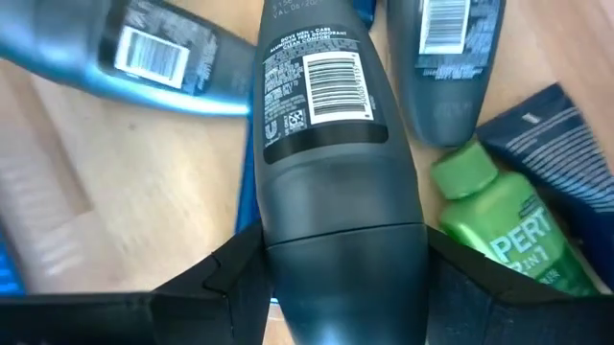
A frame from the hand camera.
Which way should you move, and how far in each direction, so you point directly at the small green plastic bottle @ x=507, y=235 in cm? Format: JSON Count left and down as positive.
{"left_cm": -6.4, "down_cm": 0.5}
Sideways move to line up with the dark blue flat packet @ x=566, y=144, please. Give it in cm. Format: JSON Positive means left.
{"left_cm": -9.2}
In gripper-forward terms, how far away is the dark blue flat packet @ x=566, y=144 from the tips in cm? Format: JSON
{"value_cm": 2.3}
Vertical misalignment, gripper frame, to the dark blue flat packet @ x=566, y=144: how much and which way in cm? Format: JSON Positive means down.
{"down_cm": -2.5}
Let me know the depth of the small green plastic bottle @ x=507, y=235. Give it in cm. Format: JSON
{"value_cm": 11.6}
